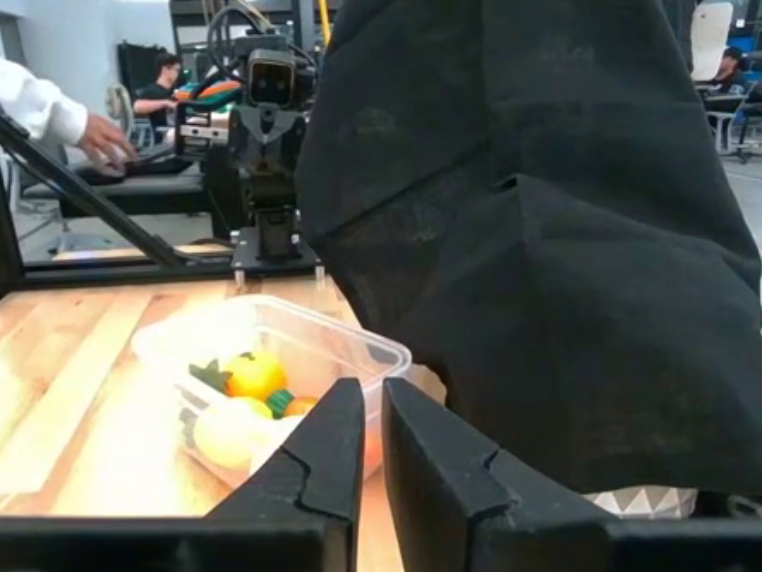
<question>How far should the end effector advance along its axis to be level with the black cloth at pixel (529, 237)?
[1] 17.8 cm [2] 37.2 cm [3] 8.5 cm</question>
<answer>1</answer>
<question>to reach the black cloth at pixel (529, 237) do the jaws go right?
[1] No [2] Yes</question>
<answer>2</answer>
